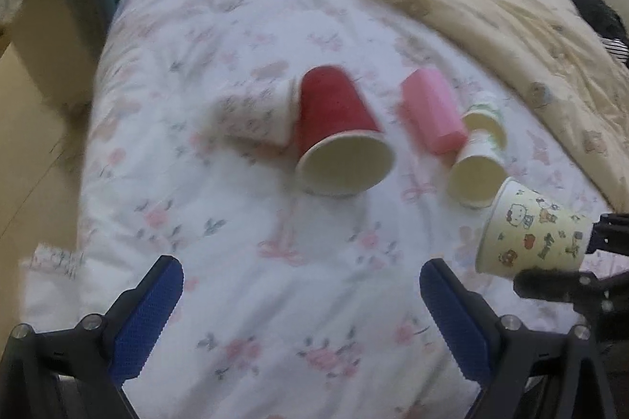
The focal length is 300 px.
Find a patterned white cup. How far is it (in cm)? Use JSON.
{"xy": [260, 113], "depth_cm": 25.7}
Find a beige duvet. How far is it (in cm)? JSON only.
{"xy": [499, 7], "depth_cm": 52.1}
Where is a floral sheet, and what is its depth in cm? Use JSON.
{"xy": [299, 337], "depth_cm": 21.2}
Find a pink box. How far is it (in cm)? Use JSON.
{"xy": [427, 93], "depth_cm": 31.8}
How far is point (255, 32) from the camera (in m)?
0.39
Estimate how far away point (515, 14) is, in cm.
50.2
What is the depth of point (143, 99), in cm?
29.4
